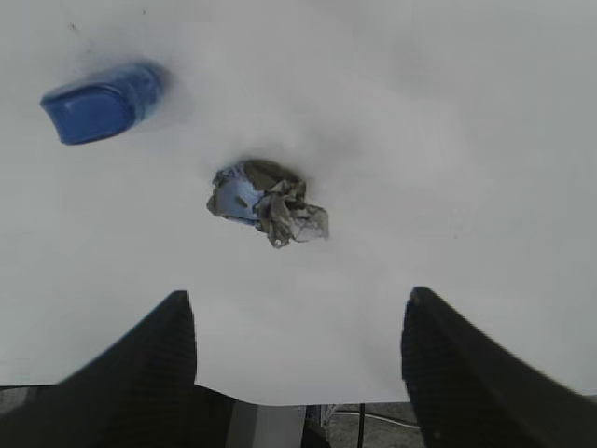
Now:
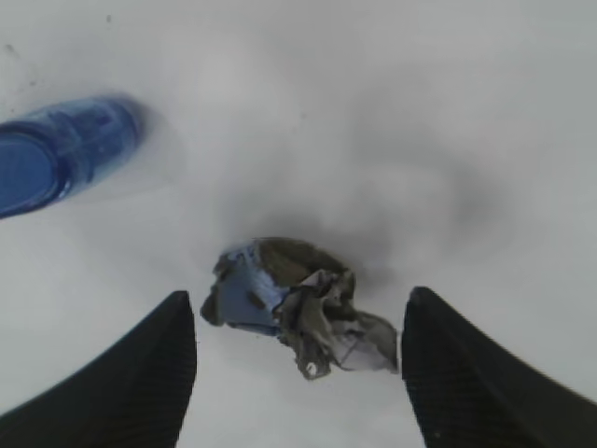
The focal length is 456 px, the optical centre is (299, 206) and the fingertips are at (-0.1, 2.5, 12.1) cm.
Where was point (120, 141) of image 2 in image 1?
[155, 94]
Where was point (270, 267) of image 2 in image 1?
[252, 177]
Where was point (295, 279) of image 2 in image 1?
[268, 186]
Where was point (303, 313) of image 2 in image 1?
[272, 208]
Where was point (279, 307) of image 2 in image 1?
[257, 205]
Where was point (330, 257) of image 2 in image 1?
[290, 172]
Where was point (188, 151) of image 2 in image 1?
[195, 102]
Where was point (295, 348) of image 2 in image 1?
[267, 231]
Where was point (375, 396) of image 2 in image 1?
[318, 258]
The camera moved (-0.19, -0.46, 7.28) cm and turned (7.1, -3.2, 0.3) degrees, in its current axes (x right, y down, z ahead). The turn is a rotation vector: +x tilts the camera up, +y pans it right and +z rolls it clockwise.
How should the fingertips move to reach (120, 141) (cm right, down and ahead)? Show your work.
Match in image 1: (155, 94)
Lens distortion: small
With the camera's turn undone = (155, 94) rotated by (-7.1, 3.2, -0.3) degrees = (185, 154)
Shift in x = 185 - 120 = 65 px
Pixels from centre = 185 - 299 = -114 px
Depth = (focal length × move right - pixels from centre × move ahead) / shift = (456 × (-0.19) - (-114) × 7.28) / 65 = (-86.64 - (-829.92)) / 65 = 743.28 / 65 = 11.4 cm
Right of the camera = (x - centre x) × depth / focal length = (120 - 299) × 11.4 / 456 = -4.5 cm
Down from the camera = (y - centre y) × depth / focal length = (141 - 206) × 11.4 / 456 = -1.6 cm
From the fingertips = (right, down, depth) - fingertips = (-4.5, -1.6, 11.4) - (-0.1, 2.5, 12.1) = (-4.4, -4.1, -0.7) cm
Between the fingers? no
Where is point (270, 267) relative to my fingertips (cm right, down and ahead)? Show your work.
Match in image 1: (252, 177)
Lens distortion: small
With the camera's turn undone = (252, 177) rotated by (-7.1, 3.2, -0.3) degrees = (278, 234)
Shift in y = 234 - 267 = -33 px
Pixels from centre = 234 - 206 = 28 px
Depth = (focal length × move down - pixels from centre × move ahead) / shift = (456 × (-0.46) - 28 × 7.28) / (-33) = (-209.76 - 203.84) / (-33) = -413.6 / (-33) = 12.5 cm
Right of the camera = (x - centre x) × depth / focal length = (270 - 299) × 12.5 / 456 = -0.8 cm
Down from the camera = (y - centre y) × depth / focal length = (267 - 206) × 12.5 / 456 = 1.7 cm
From the fingertips = (right, down, depth) - fingertips = (-0.8, 1.7, 12.5) - (-0.1, 2.5, 12.1) = (-0.7, -0.8, 0.4) cm
Between the fingers? maybe
